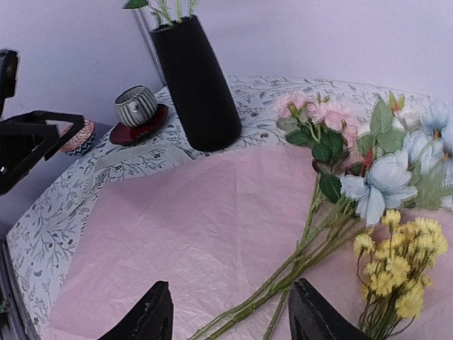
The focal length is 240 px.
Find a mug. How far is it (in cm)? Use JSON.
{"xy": [136, 105], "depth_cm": 47.3}
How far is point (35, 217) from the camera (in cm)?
41.3
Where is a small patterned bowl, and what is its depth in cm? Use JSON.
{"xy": [81, 143], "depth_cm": 51.5}
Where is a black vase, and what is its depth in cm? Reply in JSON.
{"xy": [205, 106], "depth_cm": 34.6}
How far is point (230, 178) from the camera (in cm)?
33.5
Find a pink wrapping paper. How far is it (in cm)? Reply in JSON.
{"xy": [208, 226], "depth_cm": 29.0}
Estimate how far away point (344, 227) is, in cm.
22.4
